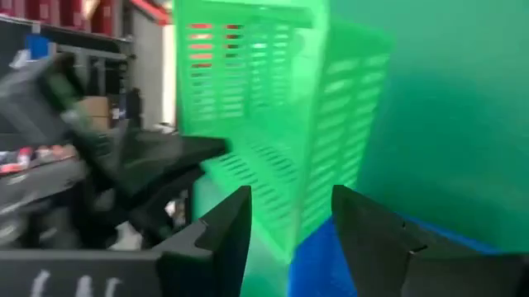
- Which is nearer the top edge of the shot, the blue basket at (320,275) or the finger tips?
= the finger tips
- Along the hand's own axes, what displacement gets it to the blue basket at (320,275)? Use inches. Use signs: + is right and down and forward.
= [1.8, 6.5, 4.6]
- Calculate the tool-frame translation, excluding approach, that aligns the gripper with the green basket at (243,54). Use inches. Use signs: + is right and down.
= [-1.2, -2.0]
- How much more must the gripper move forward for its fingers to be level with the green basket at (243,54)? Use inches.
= 6.0
